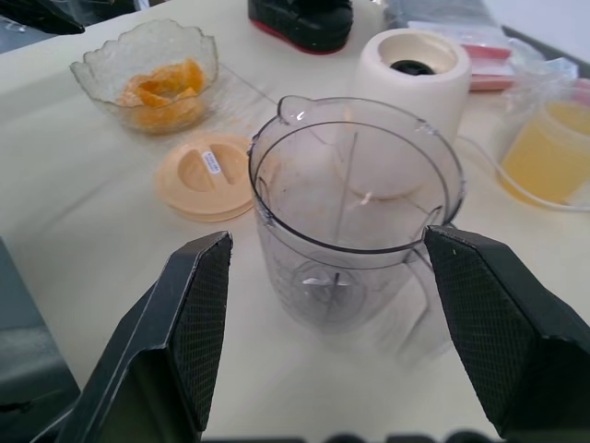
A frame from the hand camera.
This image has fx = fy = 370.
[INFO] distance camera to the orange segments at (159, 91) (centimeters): 51.2
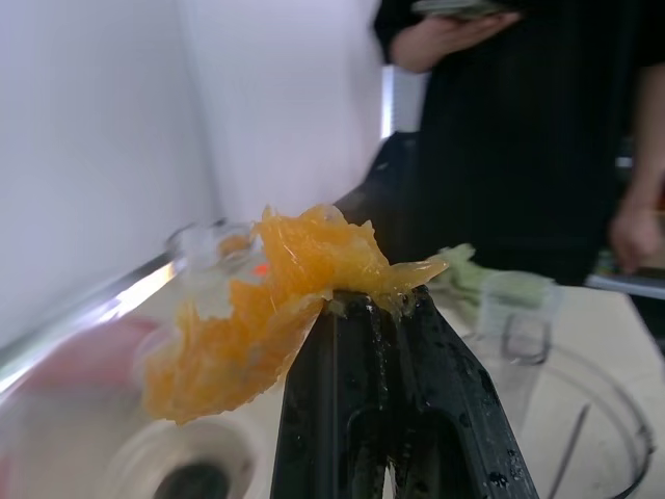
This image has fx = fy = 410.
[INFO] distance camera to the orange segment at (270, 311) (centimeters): 9.2
